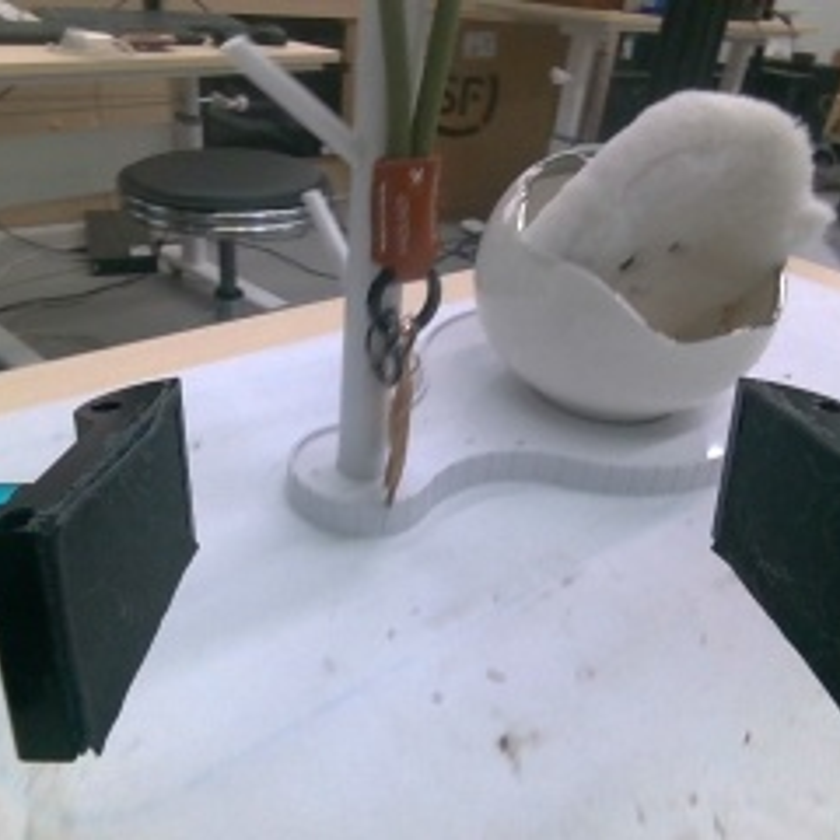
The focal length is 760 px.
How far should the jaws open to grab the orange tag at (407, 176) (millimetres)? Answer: about 19 mm
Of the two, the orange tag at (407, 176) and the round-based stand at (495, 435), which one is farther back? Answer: the round-based stand
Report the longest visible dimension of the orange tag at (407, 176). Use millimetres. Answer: about 36 mm
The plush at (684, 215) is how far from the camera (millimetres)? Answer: about 300 mm
